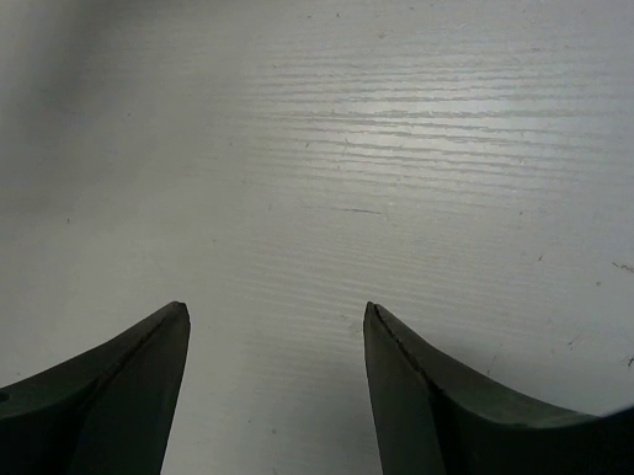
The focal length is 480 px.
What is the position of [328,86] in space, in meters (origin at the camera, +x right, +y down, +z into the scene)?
(0.005, -0.071, 0.233)

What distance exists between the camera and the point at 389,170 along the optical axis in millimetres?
224

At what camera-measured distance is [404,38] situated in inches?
8.80

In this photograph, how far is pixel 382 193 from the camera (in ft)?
0.74

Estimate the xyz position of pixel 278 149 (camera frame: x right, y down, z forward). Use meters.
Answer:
(-0.019, -0.043, 0.239)

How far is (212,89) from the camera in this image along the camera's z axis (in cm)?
24.9

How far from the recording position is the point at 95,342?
26.8 centimetres

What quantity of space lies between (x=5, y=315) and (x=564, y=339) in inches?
12.16

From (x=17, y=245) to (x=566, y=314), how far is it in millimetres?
299

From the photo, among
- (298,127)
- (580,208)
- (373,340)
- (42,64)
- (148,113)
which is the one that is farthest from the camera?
(42,64)

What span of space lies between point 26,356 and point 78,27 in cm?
19.7

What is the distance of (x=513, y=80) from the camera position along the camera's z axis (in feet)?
0.69

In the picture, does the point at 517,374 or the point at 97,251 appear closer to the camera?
the point at 517,374

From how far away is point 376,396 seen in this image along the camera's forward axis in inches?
5.02

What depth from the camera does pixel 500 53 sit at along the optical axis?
0.21 meters

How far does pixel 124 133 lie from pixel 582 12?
0.23 metres

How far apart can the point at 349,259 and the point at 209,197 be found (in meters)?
0.08

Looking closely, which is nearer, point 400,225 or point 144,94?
point 400,225

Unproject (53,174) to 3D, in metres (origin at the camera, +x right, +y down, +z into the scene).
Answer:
(-0.155, -0.037, 0.277)

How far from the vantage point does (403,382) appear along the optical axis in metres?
0.10

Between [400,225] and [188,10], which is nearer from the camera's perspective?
[400,225]

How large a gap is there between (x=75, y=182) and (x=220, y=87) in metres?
0.10

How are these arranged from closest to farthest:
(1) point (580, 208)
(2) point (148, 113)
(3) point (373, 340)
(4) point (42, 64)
(3) point (373, 340)
(1) point (580, 208)
(2) point (148, 113)
(4) point (42, 64)
